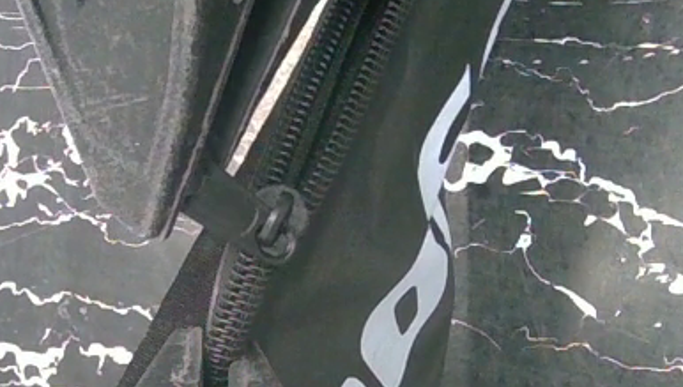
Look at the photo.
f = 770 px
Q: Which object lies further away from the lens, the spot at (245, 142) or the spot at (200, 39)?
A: The spot at (245, 142)
